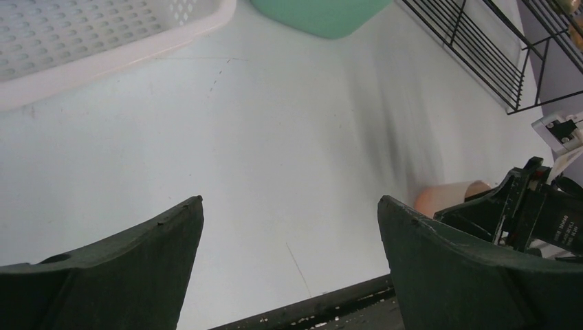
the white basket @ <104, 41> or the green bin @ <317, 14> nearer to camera the white basket
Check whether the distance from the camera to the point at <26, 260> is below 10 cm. nope
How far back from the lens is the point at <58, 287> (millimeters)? Maybe 58 mm.
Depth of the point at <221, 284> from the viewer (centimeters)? The camera is 32.5 cm from the point at <221, 284>.
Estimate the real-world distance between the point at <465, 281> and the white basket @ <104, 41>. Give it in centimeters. About 37.1 cm, straight-line.
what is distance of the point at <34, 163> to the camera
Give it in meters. It's roughly 0.271 m from the lens.
